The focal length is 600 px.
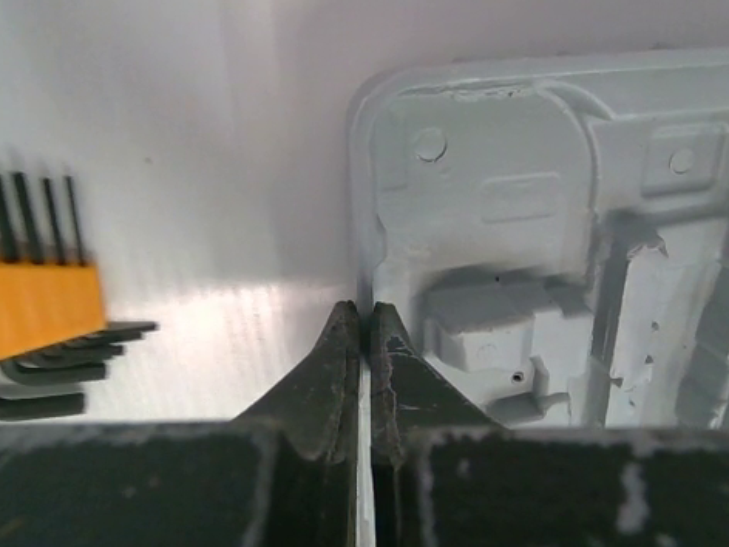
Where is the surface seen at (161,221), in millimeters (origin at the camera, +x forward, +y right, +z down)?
(143, -48, -12)

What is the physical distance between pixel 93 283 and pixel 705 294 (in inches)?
6.95

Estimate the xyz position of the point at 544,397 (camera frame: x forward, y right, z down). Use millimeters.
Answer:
(179, 53, 37)

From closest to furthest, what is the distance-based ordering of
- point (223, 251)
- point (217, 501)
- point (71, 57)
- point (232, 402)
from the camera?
point (217, 501), point (71, 57), point (223, 251), point (232, 402)

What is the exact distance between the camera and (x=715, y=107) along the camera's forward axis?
5.71 inches

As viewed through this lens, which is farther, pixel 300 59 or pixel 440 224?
pixel 440 224

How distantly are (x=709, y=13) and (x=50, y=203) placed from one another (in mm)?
167

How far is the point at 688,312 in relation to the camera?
0.618 ft

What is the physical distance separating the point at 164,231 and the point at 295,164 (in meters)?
0.035

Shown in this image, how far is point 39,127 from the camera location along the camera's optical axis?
0.420 ft

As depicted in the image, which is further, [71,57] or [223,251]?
[223,251]

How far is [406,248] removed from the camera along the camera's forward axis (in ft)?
0.509

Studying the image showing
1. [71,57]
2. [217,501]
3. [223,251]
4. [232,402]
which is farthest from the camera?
[232,402]

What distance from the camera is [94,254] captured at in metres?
0.144

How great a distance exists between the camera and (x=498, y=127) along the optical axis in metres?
0.146

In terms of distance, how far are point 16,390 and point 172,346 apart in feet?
0.130

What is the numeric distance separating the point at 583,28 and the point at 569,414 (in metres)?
0.110

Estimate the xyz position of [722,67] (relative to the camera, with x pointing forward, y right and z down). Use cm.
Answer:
(14.2, 8.8, -5.1)

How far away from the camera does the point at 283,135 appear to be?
140mm

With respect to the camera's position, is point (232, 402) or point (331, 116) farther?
point (232, 402)

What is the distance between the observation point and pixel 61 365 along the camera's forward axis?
152 millimetres

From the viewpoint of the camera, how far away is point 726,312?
7.19 inches

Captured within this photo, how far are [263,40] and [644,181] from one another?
0.107m
